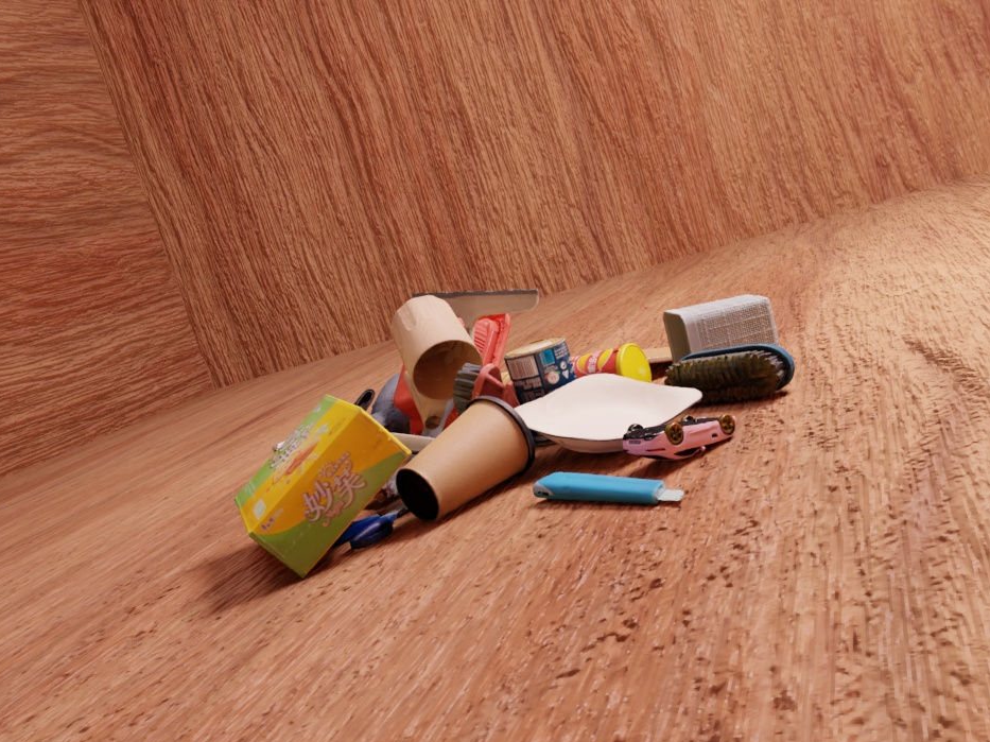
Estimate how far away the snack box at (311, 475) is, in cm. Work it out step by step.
Edge pixels: (374, 418), (262, 547)
Actual size parallel to the image plane: about 17.3 cm
Apparent size = sqrt((374 - 262)^2 + (547 - 418)^2) = 171 px
Focal length: about 970 px
Depth = focal length * actual size / apparent size = 970 * 17.3 / 171 = 98.1 cm
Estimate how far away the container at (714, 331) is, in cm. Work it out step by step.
Edge pixels: (666, 334), (774, 316)
Actual size parallel to the image plane: about 13.3 cm
Apparent size = sqrt((774 - 666)^2 + (334 - 316)^2) = 109 px
Depth = focal length * actual size / apparent size = 970 * 13.3 / 109 = 118.4 cm
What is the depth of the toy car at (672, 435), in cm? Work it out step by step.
Edge pixels: (623, 447), (736, 429)
Actual size parallel to the image plane: about 10.5 cm
Apparent size = sqrt((736 - 623)^2 + (447 - 429)^2) = 114 px
Depth = focal length * actual size / apparent size = 970 * 10.5 / 114 = 89.3 cm
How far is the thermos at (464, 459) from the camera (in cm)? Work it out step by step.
Edge pixels: (413, 514), (520, 415)
Actual size parallel to the image plane: about 14.6 cm
Apparent size = sqrt((520 - 413)^2 + (514 - 415)^2) = 146 px
Depth = focal length * actual size / apparent size = 970 * 14.6 / 146 = 97.0 cm
